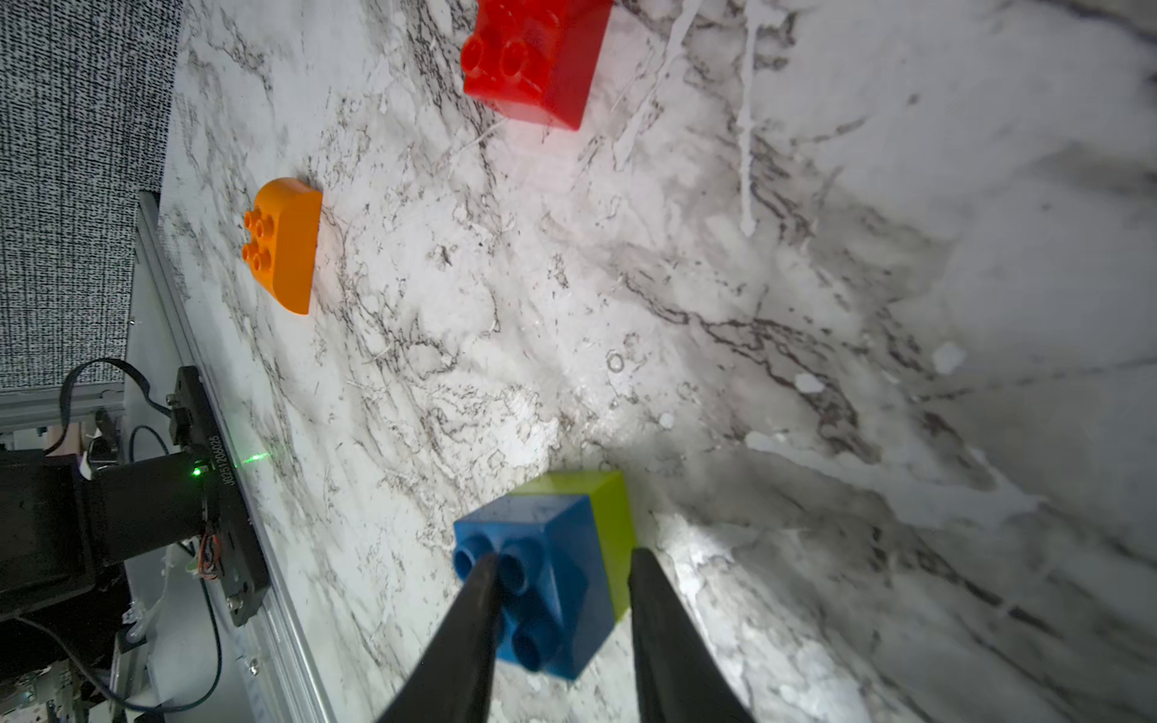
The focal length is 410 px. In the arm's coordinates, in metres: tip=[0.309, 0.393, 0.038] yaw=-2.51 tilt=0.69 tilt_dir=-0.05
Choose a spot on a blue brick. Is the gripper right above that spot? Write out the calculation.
Blue brick: pixel (540, 528)
Going straight down, the gripper lands at: (566, 581)
Error right in the picture ≈ -0.002 m
Error up in the picture ≈ 0.015 m
Picture right, in the arm's axes = (cos(yaw), sin(yaw)) = (cos(-2.51), sin(-2.51)) = (-0.807, -0.590)
Picture up, in the arm's axes = (-sin(yaw), cos(yaw)) = (0.590, -0.807)
Move = error right · picture right + error up · picture up = -0.002 · (-0.807, -0.590) + 0.015 · (0.590, -0.807) = (0.010, -0.011) m
Goal = tip + move = (0.309, 0.393) + (0.010, -0.011) = (0.319, 0.382) m
Length of the move = √(0.010² + (-0.011)²) = 0.015 m
Lined up (within 0.02 m)? 0.015 < 0.02, so yes
